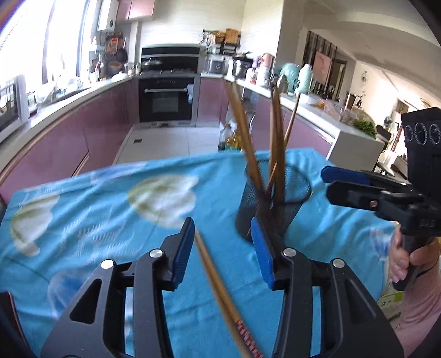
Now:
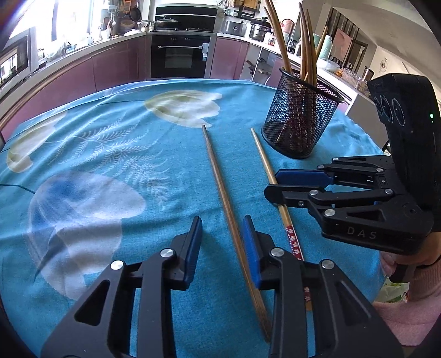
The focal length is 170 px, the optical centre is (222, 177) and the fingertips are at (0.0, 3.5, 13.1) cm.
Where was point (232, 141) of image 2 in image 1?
[206, 241]
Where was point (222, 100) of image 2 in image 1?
[198, 186]
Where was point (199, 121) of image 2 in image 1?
[177, 219]
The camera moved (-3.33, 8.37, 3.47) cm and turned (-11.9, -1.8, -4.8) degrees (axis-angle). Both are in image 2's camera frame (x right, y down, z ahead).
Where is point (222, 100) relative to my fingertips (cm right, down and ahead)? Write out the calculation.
Same point in image 1: (198, 186)
Lens distortion: too large to triangulate
Depth: about 27.4 cm
Right of the camera: about 0.0 cm
Down from the camera: about -13.3 cm
Offset = (right, down, depth) - fingertips = (0.0, -13.3, 27.4) - (0.0, 3.5, 13.1) = (0.0, -16.8, 14.3) cm
Would the fingertips close on that exact spot? no
